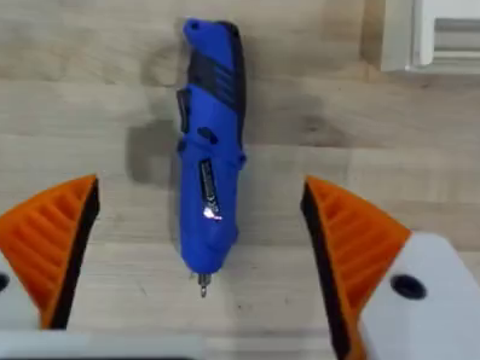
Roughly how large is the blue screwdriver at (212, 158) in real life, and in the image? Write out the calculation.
True span ≈ 20.1 cm
Endpoints: (210, 21), (214, 272)
Span in the image = √((214 − 210)² + (272 − 21)²) = 251 px
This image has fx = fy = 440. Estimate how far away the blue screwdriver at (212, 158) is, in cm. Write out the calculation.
Depth = focal length × true span ÷ span in the image = 440 × 20.1 ÷ 251 = 35.2 cm
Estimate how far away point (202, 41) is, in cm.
34.4
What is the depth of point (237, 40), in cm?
34.9
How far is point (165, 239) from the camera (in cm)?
39.8
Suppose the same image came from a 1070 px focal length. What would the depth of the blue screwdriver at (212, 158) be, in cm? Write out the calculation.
Depth = focal length × true span ÷ span in the image = 1070 × 20.1 ÷ 251 = 85.7 cm
